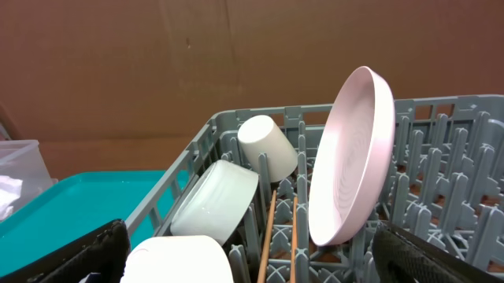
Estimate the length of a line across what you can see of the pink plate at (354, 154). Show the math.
Physical size ≈ 14.8 cm
Opposite edges: (332, 243), (374, 73)
Size in pixels = √((374 − 332)² + (243 − 73)²) = 175 px
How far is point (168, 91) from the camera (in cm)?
64.7
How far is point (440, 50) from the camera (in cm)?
50.5
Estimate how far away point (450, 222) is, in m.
0.296
